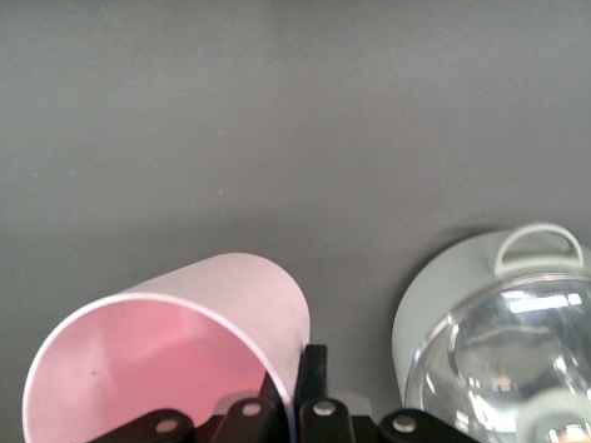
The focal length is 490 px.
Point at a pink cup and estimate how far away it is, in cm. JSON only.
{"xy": [188, 342], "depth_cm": 22.3}
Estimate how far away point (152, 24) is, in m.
0.475
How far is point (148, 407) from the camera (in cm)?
19.3
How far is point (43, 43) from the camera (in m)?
0.485
